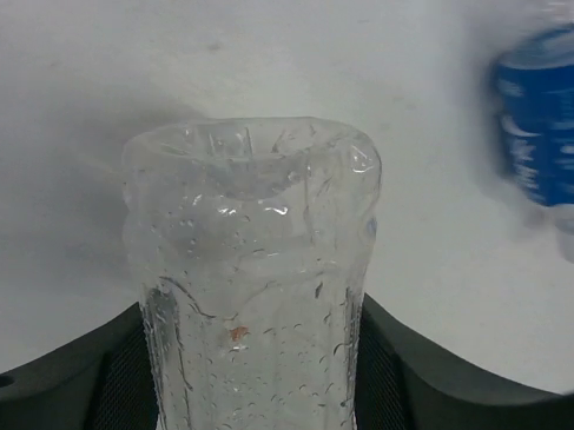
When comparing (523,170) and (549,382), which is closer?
(523,170)

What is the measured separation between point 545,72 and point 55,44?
186 mm

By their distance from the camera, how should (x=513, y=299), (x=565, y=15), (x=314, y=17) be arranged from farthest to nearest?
(x=513, y=299) → (x=565, y=15) → (x=314, y=17)

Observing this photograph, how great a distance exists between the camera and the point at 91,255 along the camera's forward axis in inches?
7.18

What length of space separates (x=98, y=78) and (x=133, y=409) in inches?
4.79

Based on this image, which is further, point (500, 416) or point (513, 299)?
point (513, 299)

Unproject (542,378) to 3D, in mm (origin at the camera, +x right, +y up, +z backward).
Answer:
(189, -121, -333)

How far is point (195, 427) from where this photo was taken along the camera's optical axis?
10.6cm

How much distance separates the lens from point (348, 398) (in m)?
0.120

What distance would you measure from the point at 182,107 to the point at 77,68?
40 mm

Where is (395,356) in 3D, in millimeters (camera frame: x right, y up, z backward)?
(21, -27, -87)

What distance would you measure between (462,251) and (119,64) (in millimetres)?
206

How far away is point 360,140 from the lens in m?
0.221

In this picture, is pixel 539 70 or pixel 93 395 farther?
pixel 539 70

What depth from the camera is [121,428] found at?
0.096 m

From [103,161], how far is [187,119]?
0.037 meters

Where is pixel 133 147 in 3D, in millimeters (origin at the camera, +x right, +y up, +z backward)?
(-60, 26, -180)

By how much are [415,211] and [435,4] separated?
101mm

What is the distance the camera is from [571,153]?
0.199 m

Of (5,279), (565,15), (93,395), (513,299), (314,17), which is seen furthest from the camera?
(513,299)

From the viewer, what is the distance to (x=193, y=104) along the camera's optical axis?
188 millimetres

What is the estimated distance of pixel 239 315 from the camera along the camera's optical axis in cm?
10.1

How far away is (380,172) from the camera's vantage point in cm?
23.0
